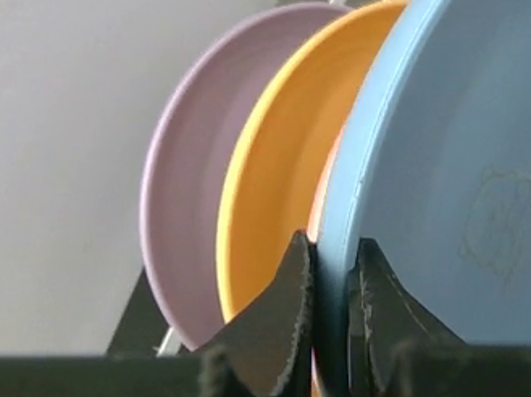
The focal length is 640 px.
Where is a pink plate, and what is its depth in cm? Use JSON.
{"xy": [209, 110], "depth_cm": 27.6}
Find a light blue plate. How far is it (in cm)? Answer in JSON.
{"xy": [520, 112], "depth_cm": 17.9}
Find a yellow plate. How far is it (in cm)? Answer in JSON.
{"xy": [297, 118], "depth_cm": 23.9}
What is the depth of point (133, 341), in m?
0.552
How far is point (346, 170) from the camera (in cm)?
12.4
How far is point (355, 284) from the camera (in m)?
0.113
